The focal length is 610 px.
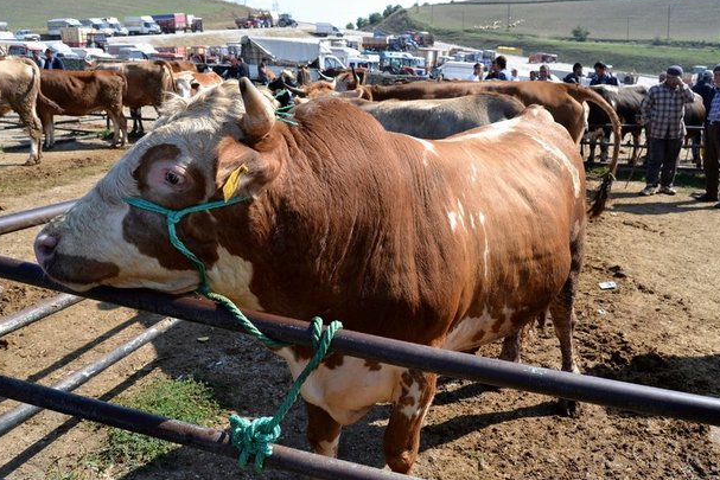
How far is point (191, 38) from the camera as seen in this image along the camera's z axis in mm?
69314

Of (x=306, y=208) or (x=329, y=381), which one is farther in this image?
(x=329, y=381)

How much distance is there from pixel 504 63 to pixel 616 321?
34.9ft

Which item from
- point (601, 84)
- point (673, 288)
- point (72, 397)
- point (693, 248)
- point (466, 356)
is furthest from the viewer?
point (601, 84)

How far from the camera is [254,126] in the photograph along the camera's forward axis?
2.04 meters

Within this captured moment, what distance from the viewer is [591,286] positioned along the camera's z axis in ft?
20.8

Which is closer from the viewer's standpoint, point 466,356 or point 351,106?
point 466,356

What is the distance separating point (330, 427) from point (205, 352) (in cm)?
229

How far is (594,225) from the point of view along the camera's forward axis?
8.66 m

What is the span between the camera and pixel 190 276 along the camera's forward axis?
2117 millimetres

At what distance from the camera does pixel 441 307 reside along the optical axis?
257cm

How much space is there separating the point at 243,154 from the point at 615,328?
4.38 metres

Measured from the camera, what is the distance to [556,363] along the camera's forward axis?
4.84 m

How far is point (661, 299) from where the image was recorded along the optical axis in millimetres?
6018

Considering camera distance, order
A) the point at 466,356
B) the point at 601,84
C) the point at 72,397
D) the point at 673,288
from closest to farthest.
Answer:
the point at 466,356 < the point at 72,397 < the point at 673,288 < the point at 601,84

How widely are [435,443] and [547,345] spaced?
174 cm

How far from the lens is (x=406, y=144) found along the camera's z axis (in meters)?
2.79

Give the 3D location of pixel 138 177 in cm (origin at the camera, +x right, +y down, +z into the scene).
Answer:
(-73, -21, 202)

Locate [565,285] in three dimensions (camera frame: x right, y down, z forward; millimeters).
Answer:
(1466, 322, 4363)

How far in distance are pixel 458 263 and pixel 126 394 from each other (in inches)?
110

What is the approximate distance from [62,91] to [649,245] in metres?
13.2

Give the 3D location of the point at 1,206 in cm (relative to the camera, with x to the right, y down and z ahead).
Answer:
(-514, -48, 885)

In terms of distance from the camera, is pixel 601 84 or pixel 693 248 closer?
pixel 693 248
